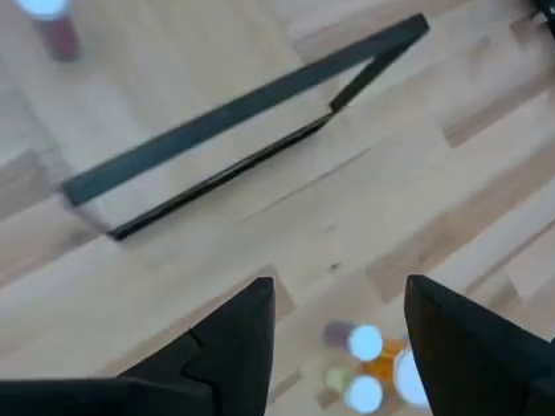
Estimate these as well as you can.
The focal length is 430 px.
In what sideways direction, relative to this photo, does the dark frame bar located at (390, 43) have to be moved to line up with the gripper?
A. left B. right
A. left
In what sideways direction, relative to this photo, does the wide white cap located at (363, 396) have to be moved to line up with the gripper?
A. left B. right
A. left
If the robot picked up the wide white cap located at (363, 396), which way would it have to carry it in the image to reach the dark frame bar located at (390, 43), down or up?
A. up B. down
A. up
